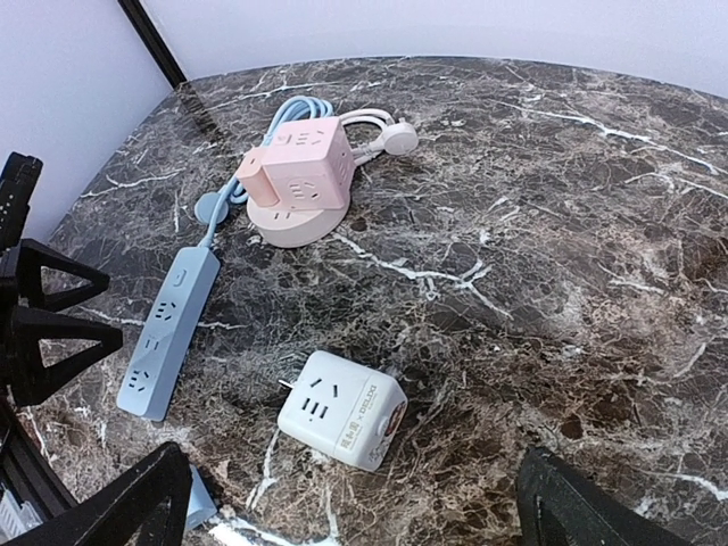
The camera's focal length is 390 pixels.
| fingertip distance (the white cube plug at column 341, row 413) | 11.9 cm |
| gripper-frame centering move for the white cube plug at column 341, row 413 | 0.7 cm to the left, 7.3 cm down |
